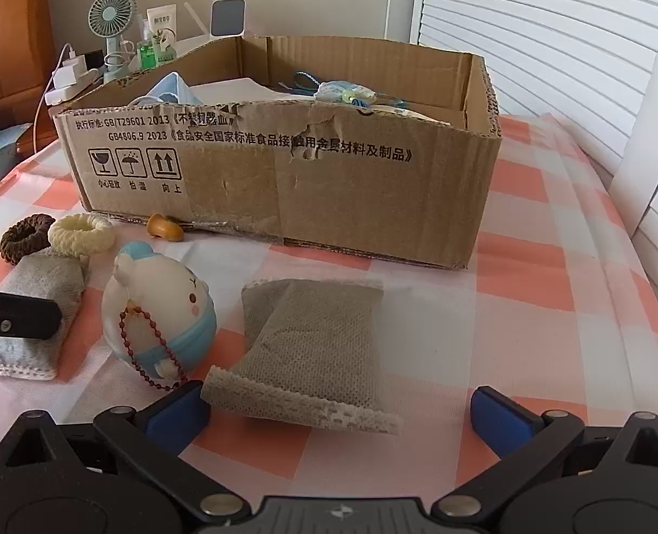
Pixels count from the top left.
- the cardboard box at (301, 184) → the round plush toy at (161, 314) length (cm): 9.2
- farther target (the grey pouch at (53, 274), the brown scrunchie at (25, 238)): brown scrunchie
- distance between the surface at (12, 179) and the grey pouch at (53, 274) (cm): 20.9
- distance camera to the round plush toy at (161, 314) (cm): 13.2
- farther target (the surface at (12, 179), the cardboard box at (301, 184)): surface at (12, 179)
